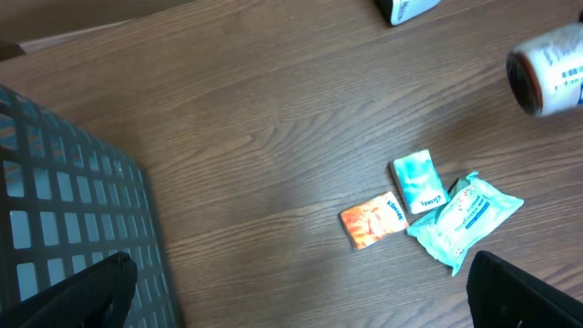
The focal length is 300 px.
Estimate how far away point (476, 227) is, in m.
0.366
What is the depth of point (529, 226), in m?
0.384
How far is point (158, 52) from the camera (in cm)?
48.2
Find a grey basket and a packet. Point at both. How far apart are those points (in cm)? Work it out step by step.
Grey basket: pixel (77, 210), depth ≈ 25.4 cm
Packet: pixel (458, 223), depth ≈ 36.7 cm
Gap across the image ≈ 39.5 cm
Depth gap = 36.7 - 25.4 = 11.3 cm
Straight-line distance = √(gap across the image² + depth gap²) = √(39.5² + 11.3²) = 41.1 cm
